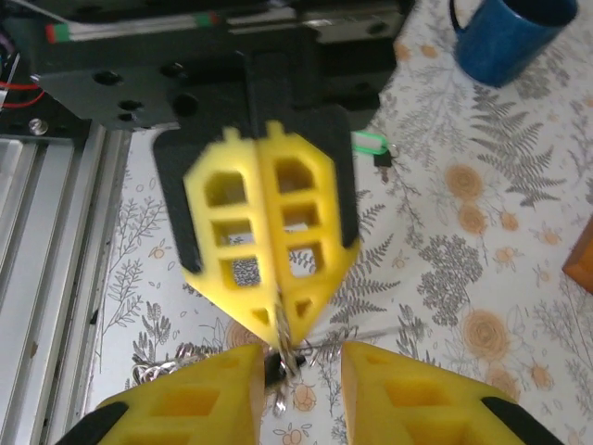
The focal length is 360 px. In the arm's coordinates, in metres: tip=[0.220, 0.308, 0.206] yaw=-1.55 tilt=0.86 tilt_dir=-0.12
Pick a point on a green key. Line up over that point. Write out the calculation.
Green key: pixel (370, 144)
Spot straight below the gripper: (297, 362)
Error right in the image ~ 0.101 m
Error up in the image ~ 0.207 m
Image right, in the arm's axes = (cos(yaw), sin(yaw)) = (cos(-1.55), sin(-1.55)) = (0.021, -1.000)
Image up, in the arm's axes = (-sin(yaw), cos(yaw)) = (1.000, 0.021)
Move = error right * image right + error up * image up = 0.101 * (0.021, -1.000) + 0.207 * (1.000, 0.021) = (0.209, -0.097) m
Target = tip + move = (0.220, 0.308) + (0.209, -0.097) = (0.429, 0.211) m
Length of the move = sqrt(0.209**2 + (-0.097)**2) = 0.230 m
Lined up before moving (within 0.02 m)? 0.230 >= 0.02, so no
